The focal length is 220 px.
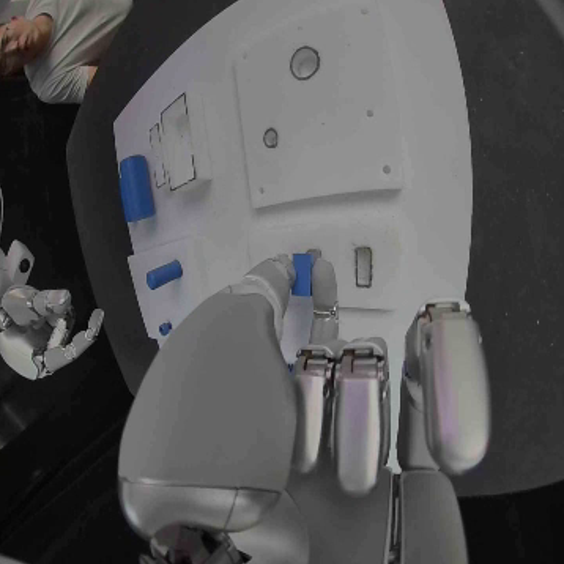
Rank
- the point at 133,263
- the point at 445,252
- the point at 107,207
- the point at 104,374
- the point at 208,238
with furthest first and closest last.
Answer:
the point at 104,374, the point at 107,207, the point at 133,263, the point at 208,238, the point at 445,252

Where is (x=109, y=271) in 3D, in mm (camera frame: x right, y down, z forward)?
(-334, -27, 339)

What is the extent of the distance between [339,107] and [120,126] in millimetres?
294

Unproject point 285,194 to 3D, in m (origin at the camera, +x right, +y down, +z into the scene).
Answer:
(0.003, -0.051, 0.152)

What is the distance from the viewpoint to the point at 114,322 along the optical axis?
0.380 metres

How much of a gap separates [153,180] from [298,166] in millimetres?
179

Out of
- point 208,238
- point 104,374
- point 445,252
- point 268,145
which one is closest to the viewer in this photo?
point 445,252

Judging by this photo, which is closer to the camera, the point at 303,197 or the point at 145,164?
the point at 303,197

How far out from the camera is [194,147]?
16.6 centimetres

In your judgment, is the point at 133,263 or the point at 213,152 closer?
the point at 213,152

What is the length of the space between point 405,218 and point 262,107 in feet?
0.390

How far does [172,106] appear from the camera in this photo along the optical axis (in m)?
0.161

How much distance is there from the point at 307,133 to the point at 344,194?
0.136 ft

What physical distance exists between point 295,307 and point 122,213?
29.9 cm

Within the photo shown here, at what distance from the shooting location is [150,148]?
0.691 feet

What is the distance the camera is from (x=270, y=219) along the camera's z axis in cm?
17.0

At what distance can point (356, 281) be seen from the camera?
0.472 ft

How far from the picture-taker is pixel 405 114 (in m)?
0.112

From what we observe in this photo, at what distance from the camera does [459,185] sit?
0.107 m

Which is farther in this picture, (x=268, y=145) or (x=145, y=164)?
(x=145, y=164)

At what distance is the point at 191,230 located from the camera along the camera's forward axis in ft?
0.685

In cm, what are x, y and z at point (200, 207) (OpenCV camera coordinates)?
(-7.8, -6.0, 19.7)

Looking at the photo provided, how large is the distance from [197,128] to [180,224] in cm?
8.4
